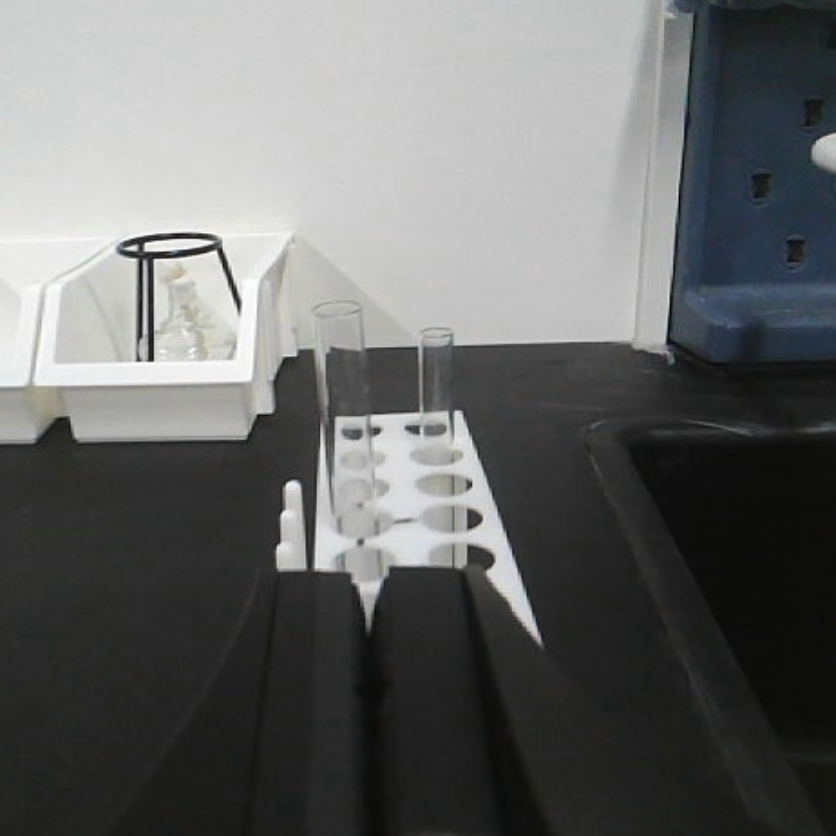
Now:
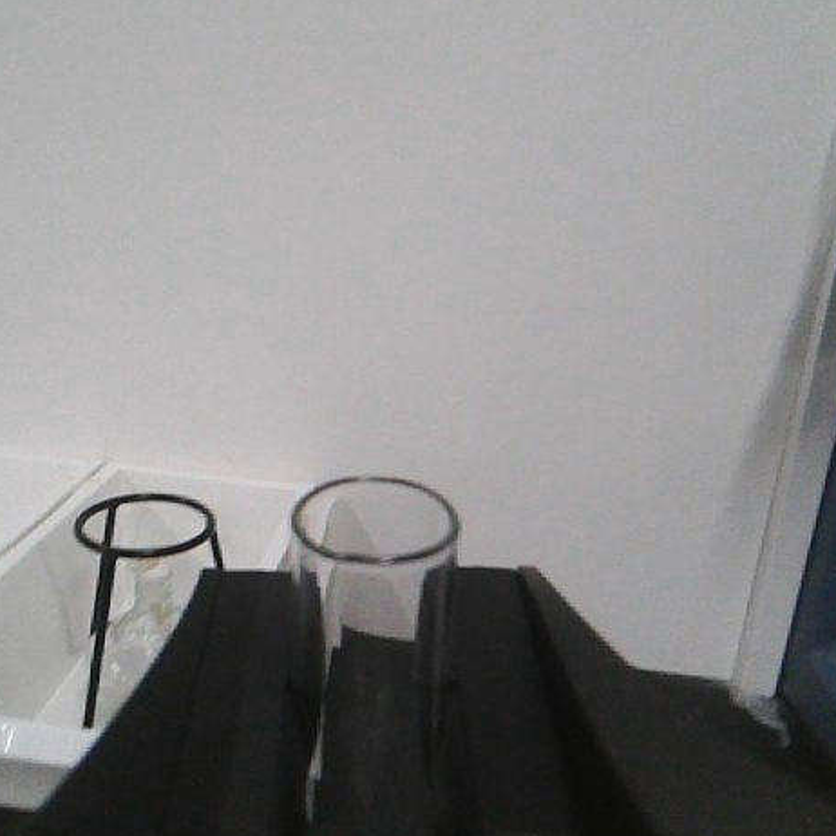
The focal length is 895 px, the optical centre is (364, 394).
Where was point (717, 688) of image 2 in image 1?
[623, 344]
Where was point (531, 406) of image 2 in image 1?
[453, 139]
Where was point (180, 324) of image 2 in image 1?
[168, 109]
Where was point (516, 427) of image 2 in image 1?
[444, 159]
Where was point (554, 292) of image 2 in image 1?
[460, 39]
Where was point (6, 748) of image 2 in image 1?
[97, 381]
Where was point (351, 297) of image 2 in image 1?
[302, 66]
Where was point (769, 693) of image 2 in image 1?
[663, 341]
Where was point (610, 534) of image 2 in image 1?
[527, 237]
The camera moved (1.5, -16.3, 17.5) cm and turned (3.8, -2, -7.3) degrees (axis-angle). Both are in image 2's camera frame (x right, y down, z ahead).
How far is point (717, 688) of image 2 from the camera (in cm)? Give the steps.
Match in image 1: (623, 344)
Lens distortion: small
Corrected for the turn = (623, 344) rotated by (-3.8, 2, 7.3) degrees = (658, 439)
Parallax in y = 439 − 688 = -249 px
Pixels from centre = 439 − 394 = 45 px
Depth = (focal length × move down − pixels from centre × move ahead) ÷ parallax = (895 × (-16.3) − 45 × 17.5) ÷ (-249) = (-14588.5 − 787.5) ÷ (-249) = -15376 ÷ (-249) = 61.8 cm
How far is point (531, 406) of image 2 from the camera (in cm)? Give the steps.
Match in image 1: (453, 139)
Lens distortion: small
Corrected for the turn = (453, 139) rotated by (-3.8, 2, 7.3) degrees = (511, 216)
Parallax in y = 216 − 406 = -190 px
Pixels from centre = 216 − 394 = -178 px
Depth = (focal length × move down − pixels from centre × move ahead) ÷ parallax = (895 × (-16.3) − (-178) × 17.5) ÷ (-190) = (-14588.5 − (-3115)) ÷ (-190) = -11473.5 ÷ (-190) = 60.4 cm
